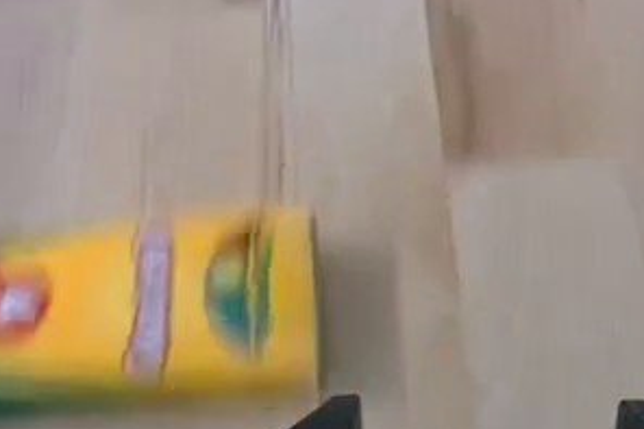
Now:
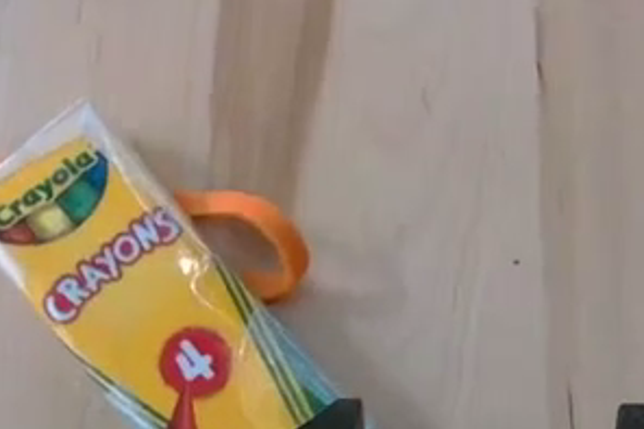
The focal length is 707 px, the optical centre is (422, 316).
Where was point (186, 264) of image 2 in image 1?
out of view
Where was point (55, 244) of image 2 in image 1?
out of view
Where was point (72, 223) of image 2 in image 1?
out of view
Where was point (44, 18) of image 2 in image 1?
out of view
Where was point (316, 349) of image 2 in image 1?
out of view
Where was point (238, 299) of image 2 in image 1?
out of view
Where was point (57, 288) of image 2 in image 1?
out of view
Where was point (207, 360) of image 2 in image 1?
out of view
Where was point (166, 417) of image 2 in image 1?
out of view
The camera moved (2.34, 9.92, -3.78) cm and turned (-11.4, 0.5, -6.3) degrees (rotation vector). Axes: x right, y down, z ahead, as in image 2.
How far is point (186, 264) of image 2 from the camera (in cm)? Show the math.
Match in image 1: out of view, so can't triangulate
Depth ~ 15.1 cm
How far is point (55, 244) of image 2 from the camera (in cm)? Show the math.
Match in image 1: out of view, so can't triangulate
Depth ~ 14.9 cm
